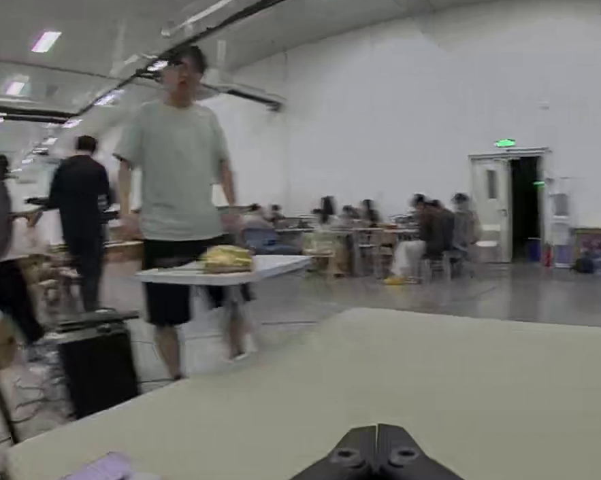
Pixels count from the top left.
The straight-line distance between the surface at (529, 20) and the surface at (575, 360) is 7.59 meters.
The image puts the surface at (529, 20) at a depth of 5.77 meters.
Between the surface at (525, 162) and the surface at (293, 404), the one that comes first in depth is the surface at (293, 404).
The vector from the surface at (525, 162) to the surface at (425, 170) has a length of 1.96 meters.
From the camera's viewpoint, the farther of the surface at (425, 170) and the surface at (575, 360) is the surface at (425, 170).
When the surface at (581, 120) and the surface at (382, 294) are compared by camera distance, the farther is the surface at (581, 120).
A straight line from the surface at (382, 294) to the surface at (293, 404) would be 3.80 meters long.
